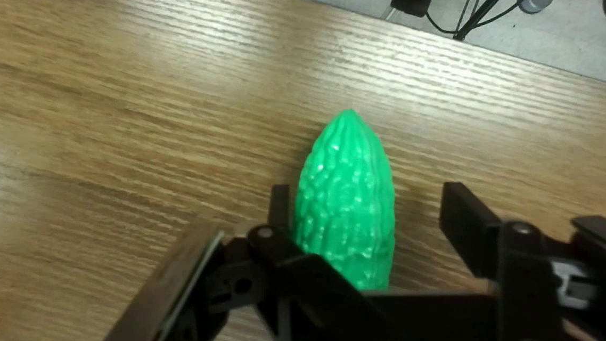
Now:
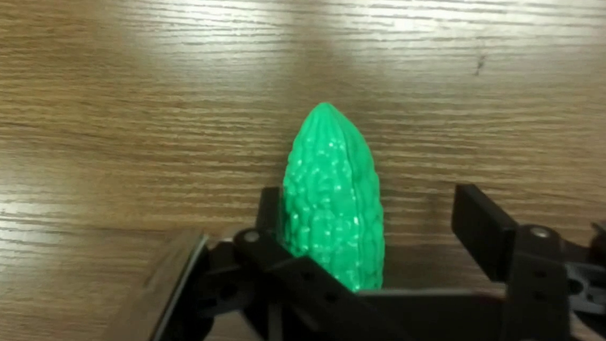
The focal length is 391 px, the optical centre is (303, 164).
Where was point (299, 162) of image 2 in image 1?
moved
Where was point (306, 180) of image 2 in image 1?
moved
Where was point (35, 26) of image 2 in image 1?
[89, 330]
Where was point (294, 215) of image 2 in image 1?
moved
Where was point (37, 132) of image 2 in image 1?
out of view
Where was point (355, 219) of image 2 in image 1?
moved
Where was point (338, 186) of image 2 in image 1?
moved
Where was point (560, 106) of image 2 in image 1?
out of view
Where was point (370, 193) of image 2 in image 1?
moved
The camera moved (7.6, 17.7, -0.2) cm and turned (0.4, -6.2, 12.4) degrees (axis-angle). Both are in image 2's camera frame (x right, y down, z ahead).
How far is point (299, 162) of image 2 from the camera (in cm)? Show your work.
In image 1: it moved, so can't triangulate
Depth by eye ≈ 16.6 cm
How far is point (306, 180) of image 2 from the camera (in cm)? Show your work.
In image 1: it moved, so can't triangulate
Depth by eye ≈ 16.1 cm
